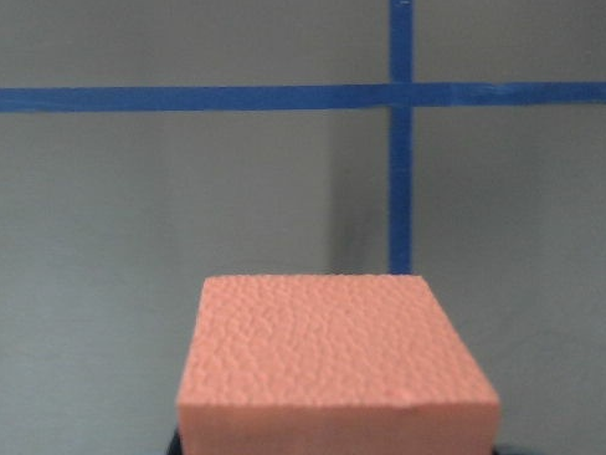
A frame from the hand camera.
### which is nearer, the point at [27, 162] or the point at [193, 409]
The point at [193, 409].

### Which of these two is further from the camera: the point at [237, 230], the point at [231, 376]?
The point at [237, 230].

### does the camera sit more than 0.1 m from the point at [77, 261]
Yes.

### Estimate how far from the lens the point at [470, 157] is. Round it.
0.25 m.

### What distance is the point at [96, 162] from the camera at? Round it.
0.24 m.

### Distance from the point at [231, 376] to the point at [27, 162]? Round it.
0.17 m.

